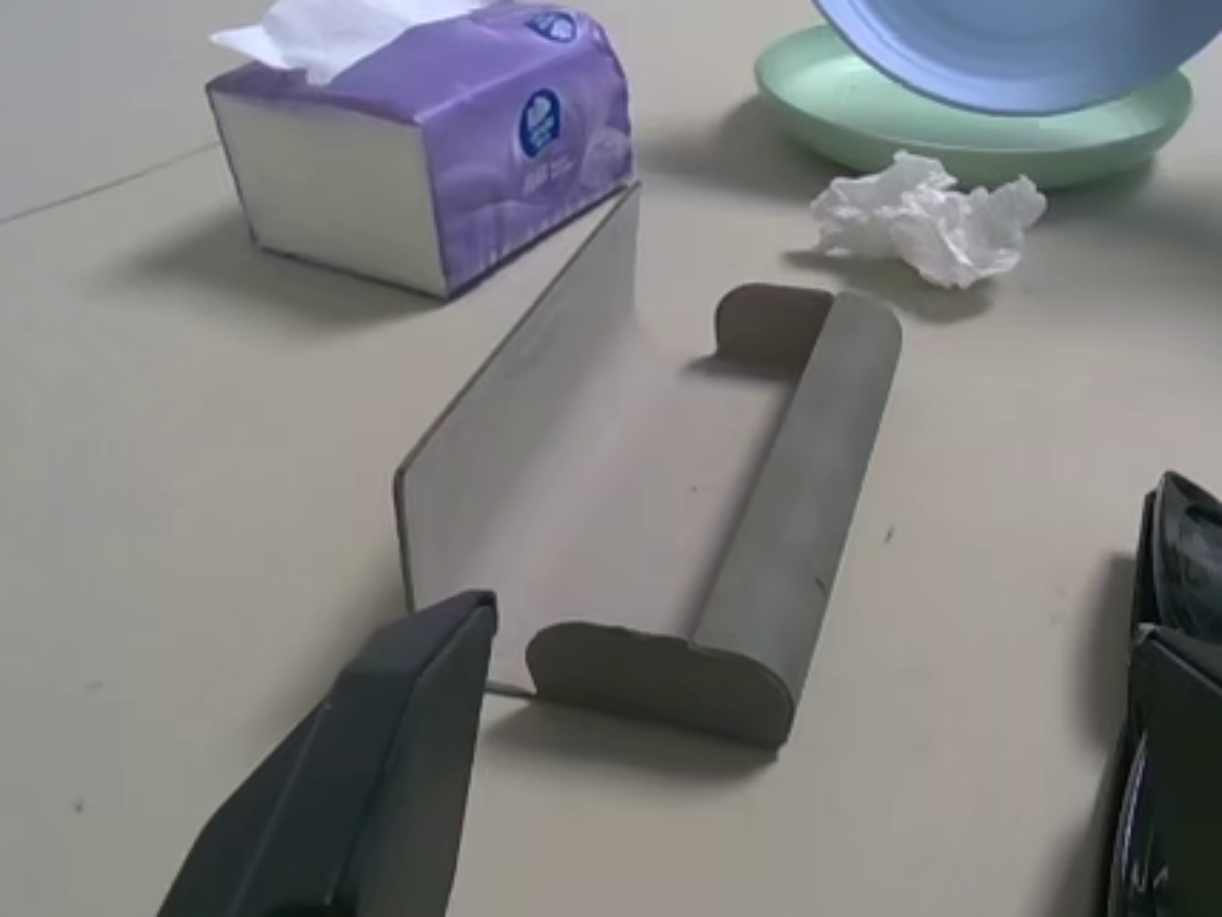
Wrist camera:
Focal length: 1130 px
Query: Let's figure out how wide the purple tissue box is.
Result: Around 8.9cm
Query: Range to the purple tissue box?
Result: Around 36.3cm
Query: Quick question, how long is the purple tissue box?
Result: Around 14.7cm
